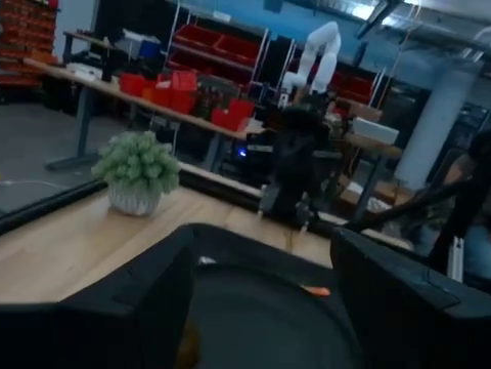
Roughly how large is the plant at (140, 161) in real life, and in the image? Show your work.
Real span ~ 13.2 cm
Edge pixels: (103, 148), (177, 175)
Span in the image = sqrt((177 - 103)**2 + (175 - 148)**2) = 79 px
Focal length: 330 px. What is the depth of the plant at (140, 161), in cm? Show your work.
Distance from the camera = focal length * real span / span in the image = 330 * 13.2 / 79 = 55.1 cm
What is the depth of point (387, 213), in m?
0.737
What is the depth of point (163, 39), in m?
4.521
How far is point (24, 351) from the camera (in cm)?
3.5
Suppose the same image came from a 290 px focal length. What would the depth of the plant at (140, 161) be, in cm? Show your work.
Distance from the camera = focal length * real span / span in the image = 290 * 13.2 / 79 = 48.5 cm
